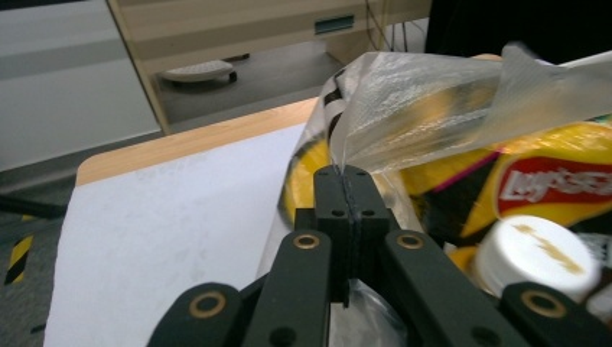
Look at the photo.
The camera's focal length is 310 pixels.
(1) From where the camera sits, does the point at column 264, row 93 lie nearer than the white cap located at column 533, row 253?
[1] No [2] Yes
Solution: 1
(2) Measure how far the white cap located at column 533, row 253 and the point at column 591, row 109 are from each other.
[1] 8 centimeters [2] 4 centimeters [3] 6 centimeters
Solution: 1
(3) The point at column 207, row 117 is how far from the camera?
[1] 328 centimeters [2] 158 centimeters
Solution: 2
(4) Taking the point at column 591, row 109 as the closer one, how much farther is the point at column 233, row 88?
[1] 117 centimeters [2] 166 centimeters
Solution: 2
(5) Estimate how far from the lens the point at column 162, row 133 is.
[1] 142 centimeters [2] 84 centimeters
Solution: 1
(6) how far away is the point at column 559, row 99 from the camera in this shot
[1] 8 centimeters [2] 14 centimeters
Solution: 2
